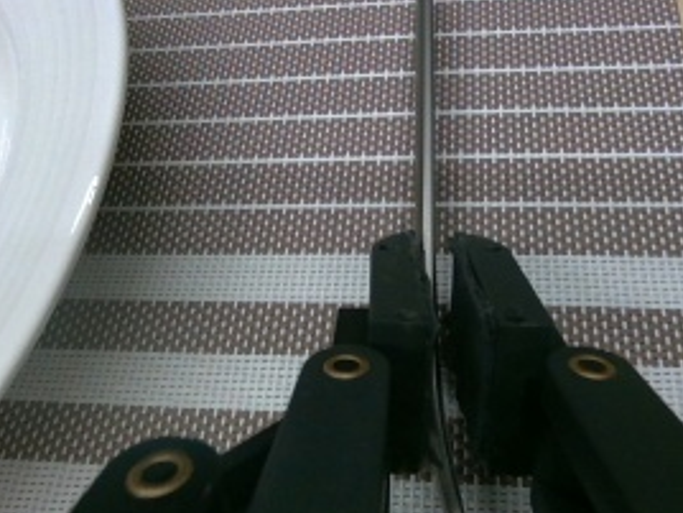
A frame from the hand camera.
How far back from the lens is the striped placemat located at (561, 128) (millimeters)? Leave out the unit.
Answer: 126
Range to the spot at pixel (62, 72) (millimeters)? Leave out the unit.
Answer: 116
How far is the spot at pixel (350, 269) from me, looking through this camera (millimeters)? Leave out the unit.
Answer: 122
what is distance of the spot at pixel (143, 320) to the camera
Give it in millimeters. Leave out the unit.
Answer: 127
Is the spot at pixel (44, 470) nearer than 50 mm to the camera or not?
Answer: no
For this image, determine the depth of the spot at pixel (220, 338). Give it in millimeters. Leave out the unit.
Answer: 121
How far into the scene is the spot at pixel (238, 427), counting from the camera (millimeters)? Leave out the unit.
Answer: 113
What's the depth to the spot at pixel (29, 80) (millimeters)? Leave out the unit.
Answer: 122
